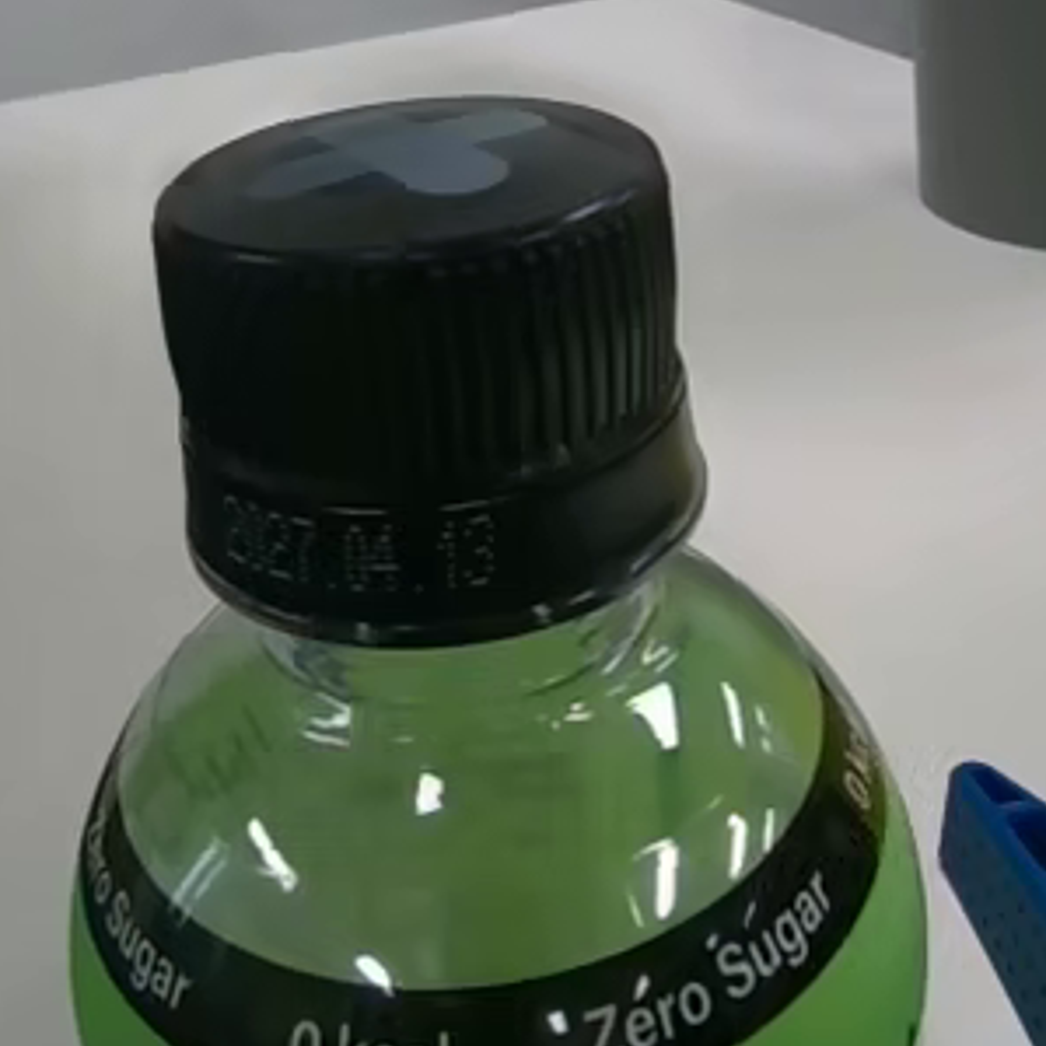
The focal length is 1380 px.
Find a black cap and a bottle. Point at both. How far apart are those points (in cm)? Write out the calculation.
Black cap: pixel (414, 365), depth ~ 6.9 cm
Bottle: pixel (495, 988), depth ~ 7.6 cm
Difference in the image plane ~ 3.5 cm
Depth difference = 7.6 - 6.9 = 0.7 cm
Distance = sqrt(difference in the image plane**2 + depth difference**2) = sqrt(3.5**2 + 0.7**2) = 3.6 cm
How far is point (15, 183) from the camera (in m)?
0.808
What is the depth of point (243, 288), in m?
0.070
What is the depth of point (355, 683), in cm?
8.1
